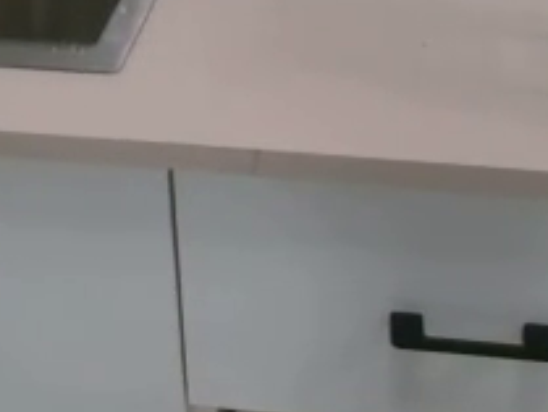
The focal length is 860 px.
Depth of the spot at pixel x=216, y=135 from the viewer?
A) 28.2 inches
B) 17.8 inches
B) 17.8 inches
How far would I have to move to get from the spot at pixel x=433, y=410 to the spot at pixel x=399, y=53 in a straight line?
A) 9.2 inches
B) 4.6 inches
A) 9.2 inches
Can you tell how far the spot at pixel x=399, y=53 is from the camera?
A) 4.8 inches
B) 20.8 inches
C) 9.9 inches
B) 20.8 inches
